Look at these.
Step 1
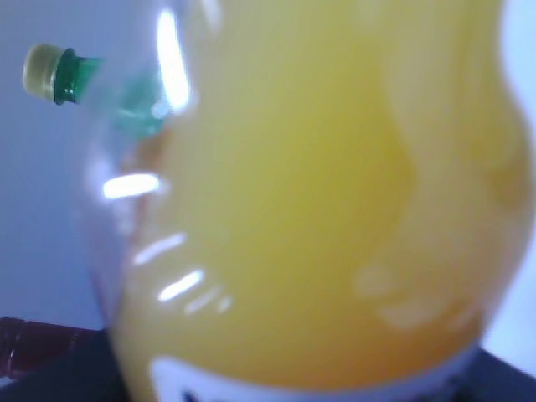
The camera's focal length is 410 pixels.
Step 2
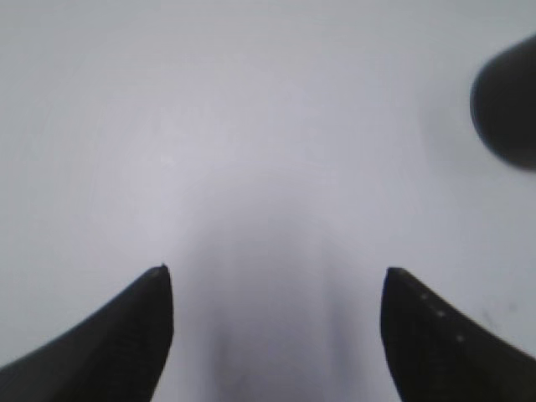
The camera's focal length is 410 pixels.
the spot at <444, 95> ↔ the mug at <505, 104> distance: 0.04 m.
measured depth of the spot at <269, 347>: 0.26 m.
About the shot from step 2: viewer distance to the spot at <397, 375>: 0.11 m.
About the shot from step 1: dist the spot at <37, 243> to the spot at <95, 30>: 0.14 m.
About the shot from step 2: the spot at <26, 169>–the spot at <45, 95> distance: 0.05 m.
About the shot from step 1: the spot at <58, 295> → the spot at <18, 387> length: 0.23 m.
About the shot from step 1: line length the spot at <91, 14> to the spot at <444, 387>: 0.29 m.
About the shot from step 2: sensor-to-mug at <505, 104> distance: 0.25 m.
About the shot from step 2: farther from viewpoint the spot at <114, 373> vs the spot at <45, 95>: The spot at <45, 95>.
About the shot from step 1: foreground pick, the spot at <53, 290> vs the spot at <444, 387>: The spot at <444, 387>.
